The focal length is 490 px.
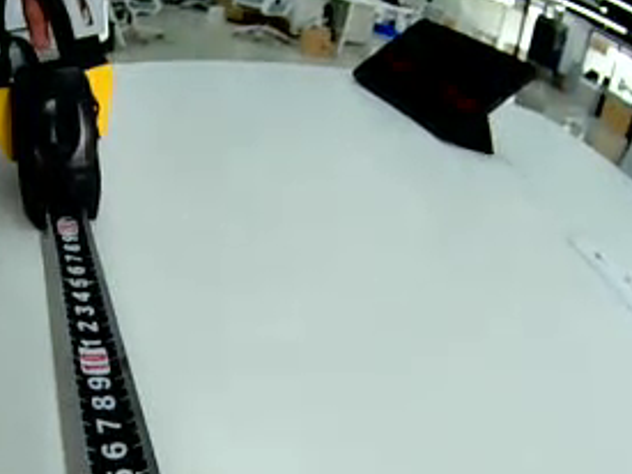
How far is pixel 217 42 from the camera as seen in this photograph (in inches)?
150.84

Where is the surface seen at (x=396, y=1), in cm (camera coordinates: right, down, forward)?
(98.9, -245.5, 463.3)

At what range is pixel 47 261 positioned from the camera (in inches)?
8.53

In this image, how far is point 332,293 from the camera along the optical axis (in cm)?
24.6

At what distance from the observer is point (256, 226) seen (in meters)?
0.28

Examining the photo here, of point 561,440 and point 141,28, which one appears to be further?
point 141,28

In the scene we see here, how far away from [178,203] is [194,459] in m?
0.17

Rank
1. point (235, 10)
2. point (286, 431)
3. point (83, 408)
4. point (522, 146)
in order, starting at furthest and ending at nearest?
1. point (235, 10)
2. point (522, 146)
3. point (286, 431)
4. point (83, 408)

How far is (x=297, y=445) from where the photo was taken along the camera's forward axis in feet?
0.55

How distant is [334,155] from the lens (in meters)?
0.40

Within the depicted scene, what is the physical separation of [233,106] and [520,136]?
43.3cm

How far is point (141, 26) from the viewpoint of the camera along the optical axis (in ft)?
13.14

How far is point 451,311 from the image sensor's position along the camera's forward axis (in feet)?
0.86

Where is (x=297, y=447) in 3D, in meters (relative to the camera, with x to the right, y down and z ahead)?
(-0.004, 0.075, 0.166)

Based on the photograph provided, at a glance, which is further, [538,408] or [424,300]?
[424,300]

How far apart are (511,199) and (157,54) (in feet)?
11.09

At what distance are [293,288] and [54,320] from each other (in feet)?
0.38

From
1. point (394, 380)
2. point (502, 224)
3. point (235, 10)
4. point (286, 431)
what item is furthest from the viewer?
point (235, 10)

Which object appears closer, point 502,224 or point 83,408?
point 83,408

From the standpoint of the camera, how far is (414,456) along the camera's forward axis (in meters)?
0.18

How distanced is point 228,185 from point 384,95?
349 mm

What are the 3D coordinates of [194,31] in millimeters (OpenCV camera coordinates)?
(-931, -1901, 4061)

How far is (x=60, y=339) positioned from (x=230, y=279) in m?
0.09
